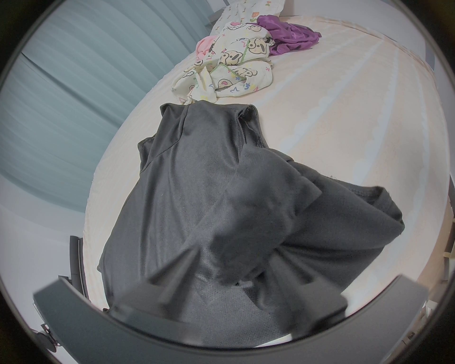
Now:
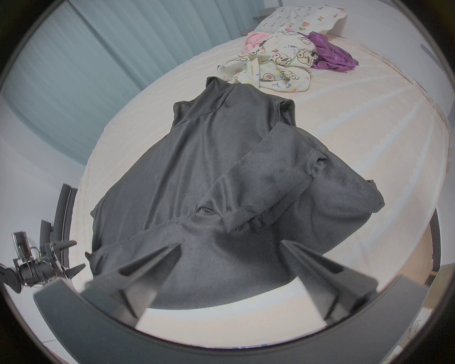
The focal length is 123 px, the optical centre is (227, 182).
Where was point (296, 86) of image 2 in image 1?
[257, 83]
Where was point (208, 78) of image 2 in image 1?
[161, 107]
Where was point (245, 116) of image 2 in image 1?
[206, 142]
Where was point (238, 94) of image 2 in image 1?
[194, 116]
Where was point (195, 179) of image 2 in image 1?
[169, 231]
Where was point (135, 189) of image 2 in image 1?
[125, 245]
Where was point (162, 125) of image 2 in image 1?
[134, 169]
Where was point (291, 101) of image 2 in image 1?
[252, 106]
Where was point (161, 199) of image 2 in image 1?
[147, 255]
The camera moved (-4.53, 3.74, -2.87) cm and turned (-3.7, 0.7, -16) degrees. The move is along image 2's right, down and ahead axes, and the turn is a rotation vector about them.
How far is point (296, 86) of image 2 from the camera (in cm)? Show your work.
Match in image 1: (257, 83)
Lens distortion: too large to triangulate
Depth ~ 17.7 cm
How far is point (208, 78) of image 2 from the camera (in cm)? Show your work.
Match in image 1: (161, 107)
Lens distortion: too large to triangulate
Depth ~ 22.7 cm
